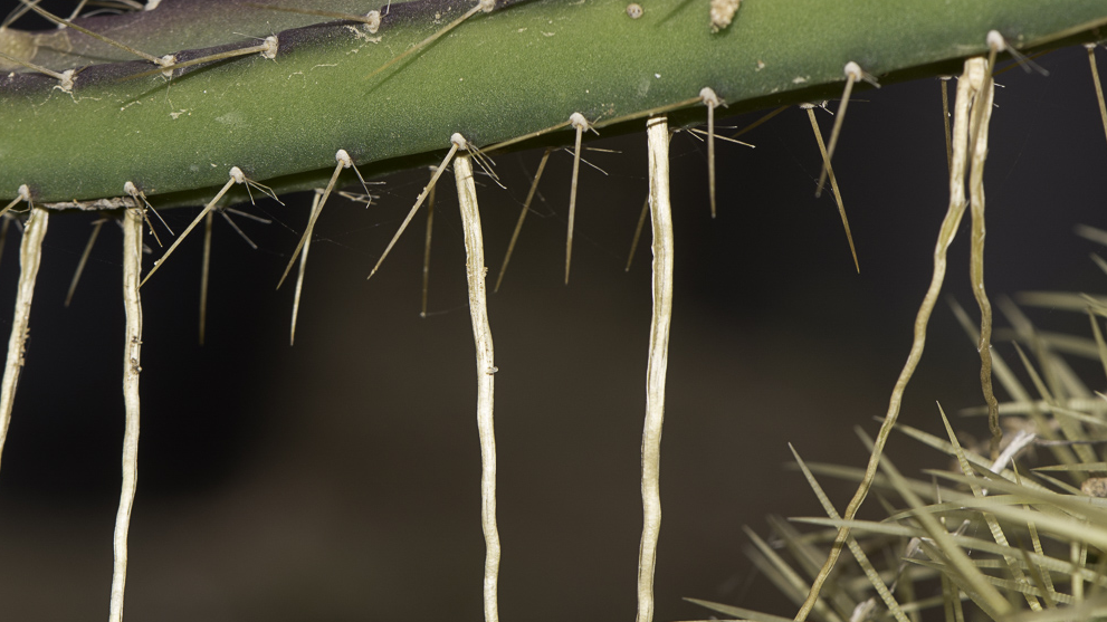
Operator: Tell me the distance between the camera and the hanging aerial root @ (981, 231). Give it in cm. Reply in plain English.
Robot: The range from the camera to the hanging aerial root @ (981, 231) is 17.9 centimeters.
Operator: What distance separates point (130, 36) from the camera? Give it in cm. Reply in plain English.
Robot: The depth of point (130, 36) is 24.0 centimeters.
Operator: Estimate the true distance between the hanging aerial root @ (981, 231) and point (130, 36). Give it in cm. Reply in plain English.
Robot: Measured point to point, the hanging aerial root @ (981, 231) and point (130, 36) are 17.4 centimeters apart.
